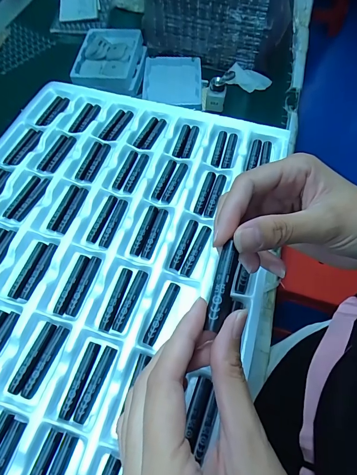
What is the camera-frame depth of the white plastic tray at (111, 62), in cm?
91.4
